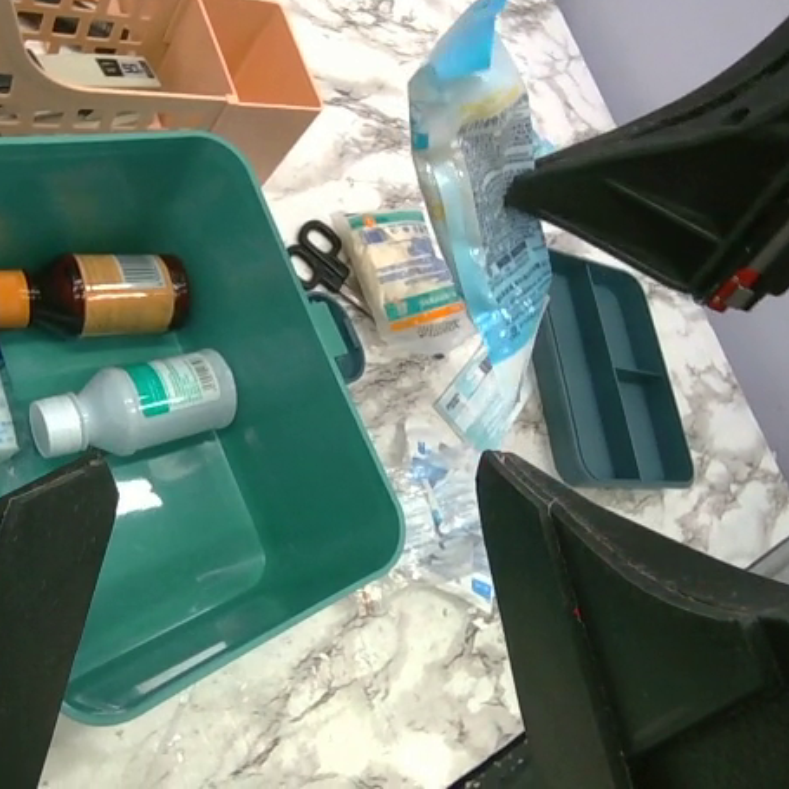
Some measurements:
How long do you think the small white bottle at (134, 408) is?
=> Somewhere around 0.102 m.
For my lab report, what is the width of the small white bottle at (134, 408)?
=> It measures about 0.041 m.
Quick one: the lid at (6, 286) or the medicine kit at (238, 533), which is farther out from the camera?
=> The medicine kit is the farther one.
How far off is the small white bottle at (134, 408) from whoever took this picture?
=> 0.332 m.
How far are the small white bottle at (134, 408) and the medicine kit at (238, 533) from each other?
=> Best guess: 0.100 m.
